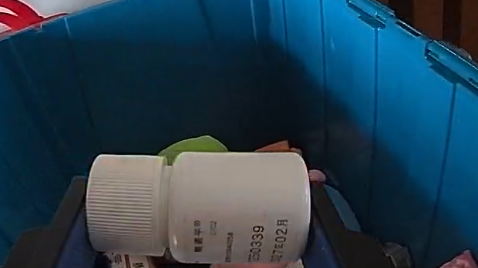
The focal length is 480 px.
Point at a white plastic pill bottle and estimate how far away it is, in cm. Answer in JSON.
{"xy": [213, 206], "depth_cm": 10.3}
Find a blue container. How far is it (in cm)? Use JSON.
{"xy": [252, 53], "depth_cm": 63.8}
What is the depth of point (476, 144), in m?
0.29
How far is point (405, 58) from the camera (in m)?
0.36
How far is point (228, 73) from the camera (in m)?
0.64
